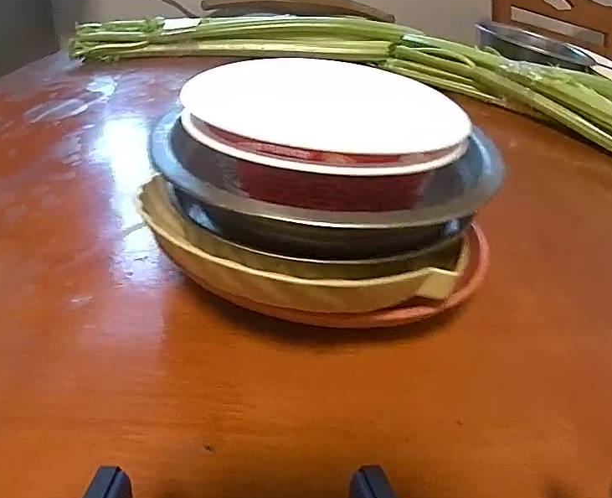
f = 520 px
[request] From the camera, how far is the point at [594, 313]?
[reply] 0.248 m
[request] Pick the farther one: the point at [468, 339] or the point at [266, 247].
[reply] The point at [468, 339]
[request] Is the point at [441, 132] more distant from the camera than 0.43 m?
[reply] No
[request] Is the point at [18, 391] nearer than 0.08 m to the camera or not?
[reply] No
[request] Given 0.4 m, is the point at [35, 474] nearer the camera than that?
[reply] Yes
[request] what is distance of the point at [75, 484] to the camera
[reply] 0.145 m
